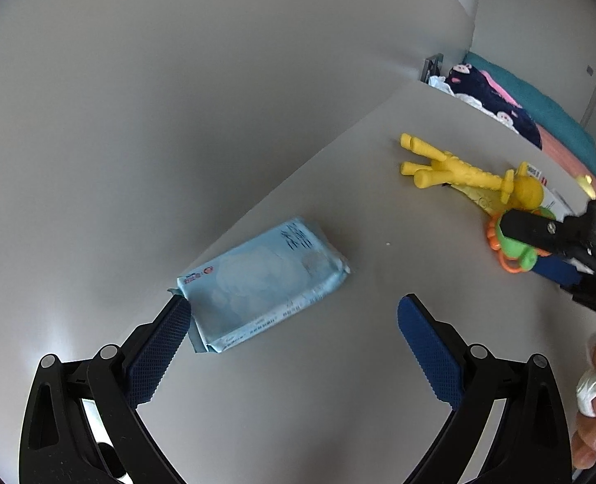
How far away from the viewer does the spot at (136, 226) sit? Answer in centimetres.
Answer:
It's 9.7 cm away.
Tell me: the spot at (260, 125) or the spot at (355, 205), which is nearer the camera?
Answer:
It's the spot at (260, 125).
Range to the spot at (409, 271)? Answer in centimetres.
Answer:
Roughly 14.3 cm.
